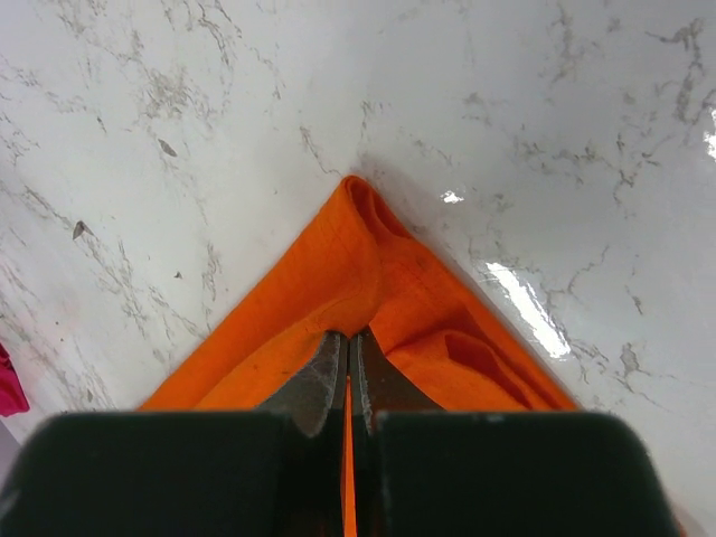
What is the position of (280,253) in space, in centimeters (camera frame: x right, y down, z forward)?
(-3.7, -0.8, 21.5)

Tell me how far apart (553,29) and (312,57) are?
0.083 meters

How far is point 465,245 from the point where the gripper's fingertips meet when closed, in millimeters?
53

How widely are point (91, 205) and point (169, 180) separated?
9.4 centimetres

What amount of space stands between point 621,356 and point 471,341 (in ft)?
0.166

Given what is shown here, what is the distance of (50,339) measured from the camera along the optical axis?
446mm

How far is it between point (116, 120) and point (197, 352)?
150 mm

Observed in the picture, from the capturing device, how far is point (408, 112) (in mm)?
152

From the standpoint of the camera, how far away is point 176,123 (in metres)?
0.215

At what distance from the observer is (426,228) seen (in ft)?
0.549

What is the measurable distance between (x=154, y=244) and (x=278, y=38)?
0.518 ft

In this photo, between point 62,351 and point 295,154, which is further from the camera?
point 62,351

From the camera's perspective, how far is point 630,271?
0.137 meters

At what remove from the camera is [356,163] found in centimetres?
17.2

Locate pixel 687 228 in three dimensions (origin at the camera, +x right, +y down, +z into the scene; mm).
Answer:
(95, -12, 124)

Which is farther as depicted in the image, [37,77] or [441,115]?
[37,77]

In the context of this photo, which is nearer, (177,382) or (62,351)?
(177,382)

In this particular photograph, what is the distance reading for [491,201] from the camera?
5.92 inches

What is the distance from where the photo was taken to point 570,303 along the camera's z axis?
15.1 centimetres

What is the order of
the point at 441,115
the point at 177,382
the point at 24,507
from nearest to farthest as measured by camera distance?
the point at 24,507 < the point at 441,115 < the point at 177,382

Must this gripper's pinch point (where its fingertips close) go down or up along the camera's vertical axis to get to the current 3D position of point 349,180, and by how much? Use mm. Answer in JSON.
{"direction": "up", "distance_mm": 55}

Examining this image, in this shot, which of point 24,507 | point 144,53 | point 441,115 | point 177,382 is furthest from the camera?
point 177,382

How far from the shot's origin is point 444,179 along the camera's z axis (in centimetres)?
15.5

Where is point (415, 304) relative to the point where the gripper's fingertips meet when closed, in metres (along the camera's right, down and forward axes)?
(0.026, -0.006, 0.028)

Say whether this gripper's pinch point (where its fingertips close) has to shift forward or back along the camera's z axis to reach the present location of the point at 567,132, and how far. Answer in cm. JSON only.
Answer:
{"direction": "back", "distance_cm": 1.9}

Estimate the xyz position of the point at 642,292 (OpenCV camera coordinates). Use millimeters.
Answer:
(91, 7, 137)

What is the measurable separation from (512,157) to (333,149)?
0.227ft
